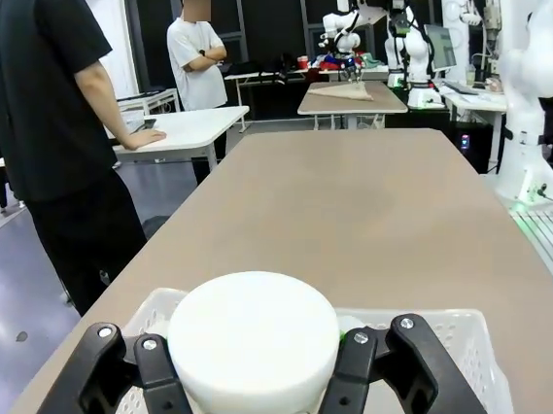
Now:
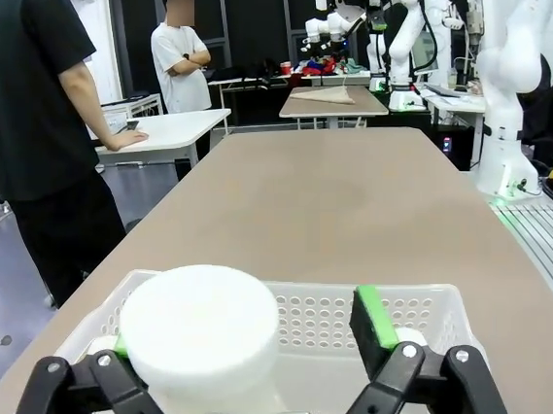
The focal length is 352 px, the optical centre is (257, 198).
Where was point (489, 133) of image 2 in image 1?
[510, 137]
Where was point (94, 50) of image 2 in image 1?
[110, 49]
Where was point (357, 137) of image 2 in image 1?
[377, 138]
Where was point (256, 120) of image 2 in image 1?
[273, 115]
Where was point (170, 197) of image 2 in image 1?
[190, 202]
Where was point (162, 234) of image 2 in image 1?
[183, 243]
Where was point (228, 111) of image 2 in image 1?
[246, 109]
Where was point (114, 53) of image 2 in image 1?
[129, 47]
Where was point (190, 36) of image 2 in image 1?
[206, 31]
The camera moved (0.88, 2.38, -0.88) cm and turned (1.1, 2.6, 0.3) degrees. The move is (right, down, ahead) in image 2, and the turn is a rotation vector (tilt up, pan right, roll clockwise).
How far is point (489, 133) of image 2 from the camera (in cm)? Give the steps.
Match in image 1: (510, 137)
Lens distortion: too large to triangulate
Estimated depth ~ 75.8 cm
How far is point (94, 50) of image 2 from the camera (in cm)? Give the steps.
Match in image 1: (110, 49)
Lens distortion: too large to triangulate
Estimated depth ~ 91.3 cm
